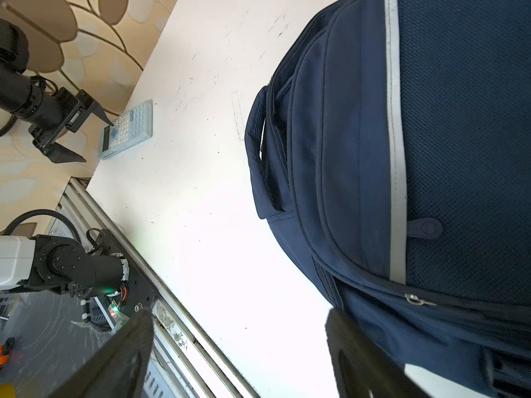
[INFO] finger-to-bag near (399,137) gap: 6.6 in
